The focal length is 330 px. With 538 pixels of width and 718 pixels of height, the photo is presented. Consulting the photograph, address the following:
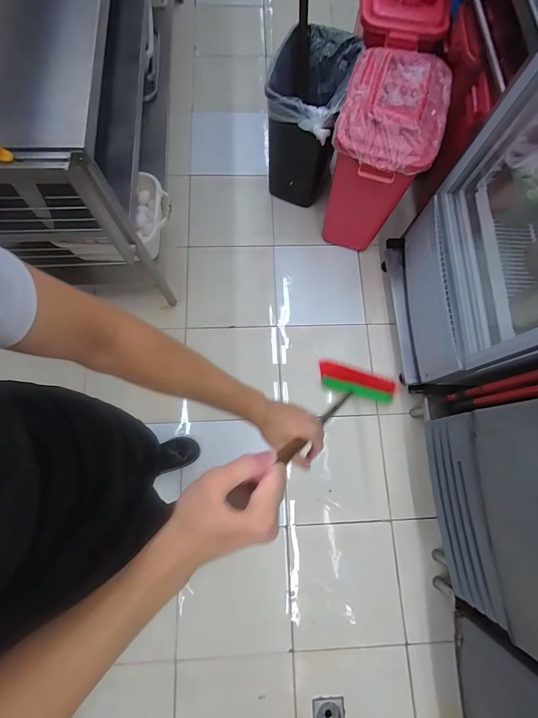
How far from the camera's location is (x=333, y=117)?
3.650 feet

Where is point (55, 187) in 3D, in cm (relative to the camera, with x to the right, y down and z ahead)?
(-44.3, -35.5, 67.6)

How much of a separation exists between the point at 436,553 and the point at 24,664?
1.37 m

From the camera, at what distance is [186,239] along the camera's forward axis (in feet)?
5.10

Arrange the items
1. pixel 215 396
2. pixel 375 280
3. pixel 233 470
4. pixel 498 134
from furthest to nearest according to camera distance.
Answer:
pixel 375 280, pixel 498 134, pixel 215 396, pixel 233 470

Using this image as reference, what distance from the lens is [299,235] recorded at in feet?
5.10

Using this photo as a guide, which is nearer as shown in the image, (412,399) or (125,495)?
(125,495)

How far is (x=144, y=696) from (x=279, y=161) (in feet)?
6.74

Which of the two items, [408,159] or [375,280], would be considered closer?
[408,159]

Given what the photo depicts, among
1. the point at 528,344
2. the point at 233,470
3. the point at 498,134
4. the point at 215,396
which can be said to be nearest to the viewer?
the point at 233,470

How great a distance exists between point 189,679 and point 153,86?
7.736ft

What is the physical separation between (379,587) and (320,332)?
1016 millimetres

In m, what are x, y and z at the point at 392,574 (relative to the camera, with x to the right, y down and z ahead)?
(0.465, 0.810, 1.230)

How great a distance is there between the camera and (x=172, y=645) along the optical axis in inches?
45.73

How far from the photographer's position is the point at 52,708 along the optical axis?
0.24 metres

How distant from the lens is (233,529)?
0.27 metres

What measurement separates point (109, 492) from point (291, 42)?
5.165 ft

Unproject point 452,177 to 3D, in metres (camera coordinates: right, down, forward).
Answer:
(0.629, -0.620, 1.116)

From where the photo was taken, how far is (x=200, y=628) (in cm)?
125.7

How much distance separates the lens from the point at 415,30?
3.871ft

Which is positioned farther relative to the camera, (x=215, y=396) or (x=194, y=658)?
(x=194, y=658)

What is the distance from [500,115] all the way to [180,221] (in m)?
1.26

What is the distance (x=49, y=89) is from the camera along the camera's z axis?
117.6 centimetres
